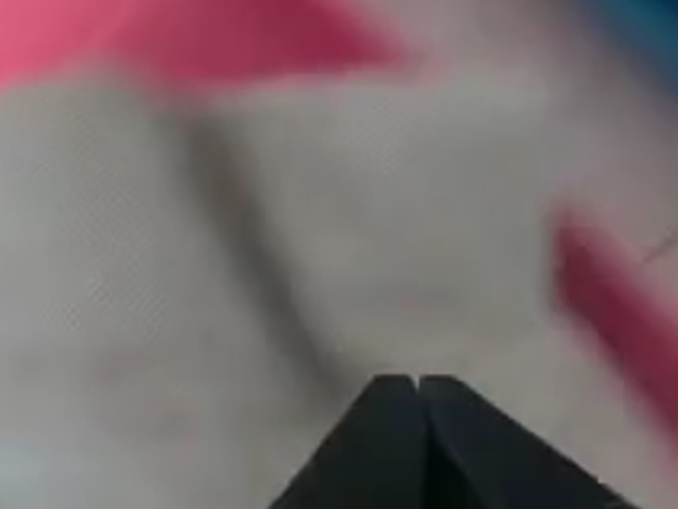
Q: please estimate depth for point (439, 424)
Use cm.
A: Approx. 9.2 cm
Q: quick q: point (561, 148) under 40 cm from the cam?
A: Yes
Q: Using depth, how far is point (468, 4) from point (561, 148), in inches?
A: Approx. 1.4 in
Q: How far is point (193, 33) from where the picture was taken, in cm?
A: Approx. 22.9 cm
